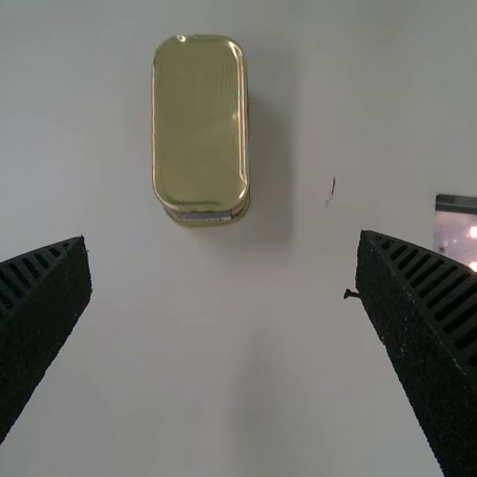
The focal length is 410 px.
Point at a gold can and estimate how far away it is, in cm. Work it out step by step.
Pixel: (200, 88)
Endpoints: (152, 129), (247, 129)
Span in the image = 247 - 152 = 95 px
Physical span: about 5.1 cm
Distance = focal length * physical span / span in the image = 410 * 5.1 / 95 = 22.0 cm
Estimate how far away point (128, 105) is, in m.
0.274
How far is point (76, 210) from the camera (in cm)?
26.7
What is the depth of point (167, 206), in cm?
21.9
